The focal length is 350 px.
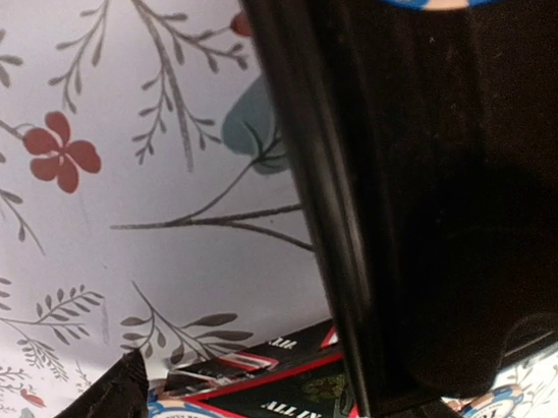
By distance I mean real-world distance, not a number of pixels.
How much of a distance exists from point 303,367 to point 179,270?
39 mm

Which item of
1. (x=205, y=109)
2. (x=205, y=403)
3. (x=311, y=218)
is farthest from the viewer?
(x=205, y=403)

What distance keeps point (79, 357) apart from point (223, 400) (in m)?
0.049

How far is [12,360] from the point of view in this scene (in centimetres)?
9.5

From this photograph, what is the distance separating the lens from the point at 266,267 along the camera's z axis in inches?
3.09

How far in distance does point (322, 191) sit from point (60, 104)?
0.058 metres

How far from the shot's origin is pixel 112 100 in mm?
60

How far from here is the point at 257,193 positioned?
70mm

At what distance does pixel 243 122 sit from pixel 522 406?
0.614 feet

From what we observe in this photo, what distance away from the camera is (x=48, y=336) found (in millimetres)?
88

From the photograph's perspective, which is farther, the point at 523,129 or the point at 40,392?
the point at 40,392

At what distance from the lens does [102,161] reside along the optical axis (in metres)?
0.065

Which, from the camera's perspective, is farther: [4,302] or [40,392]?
[40,392]

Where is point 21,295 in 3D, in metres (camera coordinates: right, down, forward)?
(-0.075, 0.026, 0.081)

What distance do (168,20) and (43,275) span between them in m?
0.072

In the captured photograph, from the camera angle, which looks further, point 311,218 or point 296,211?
point 296,211

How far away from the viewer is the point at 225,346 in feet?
0.293

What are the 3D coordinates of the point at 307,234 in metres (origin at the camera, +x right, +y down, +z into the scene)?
(0.006, 0.006, 0.075)

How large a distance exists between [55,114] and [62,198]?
20 millimetres

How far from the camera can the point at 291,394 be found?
0.085 metres

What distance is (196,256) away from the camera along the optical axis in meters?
0.076

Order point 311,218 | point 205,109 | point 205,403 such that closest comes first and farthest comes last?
point 311,218 → point 205,109 → point 205,403

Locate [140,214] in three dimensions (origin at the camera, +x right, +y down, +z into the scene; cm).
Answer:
(-3.0, 0.1, 7.1)
